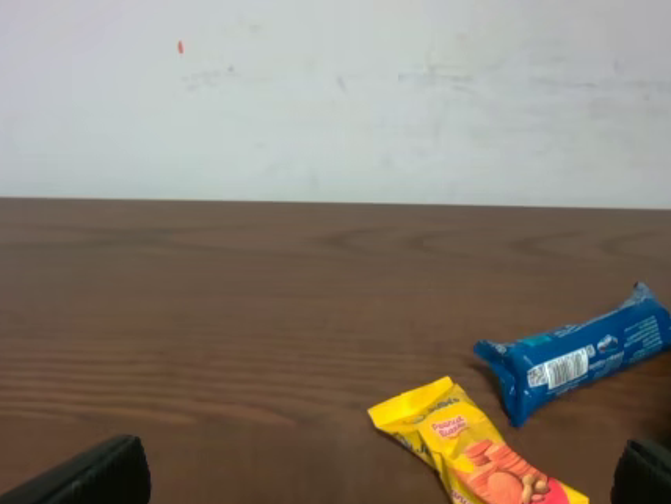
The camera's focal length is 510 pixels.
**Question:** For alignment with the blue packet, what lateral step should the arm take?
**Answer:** It comes to 4.8 inches to the right.

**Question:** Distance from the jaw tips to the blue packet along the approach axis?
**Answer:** Estimated 7.7 inches.

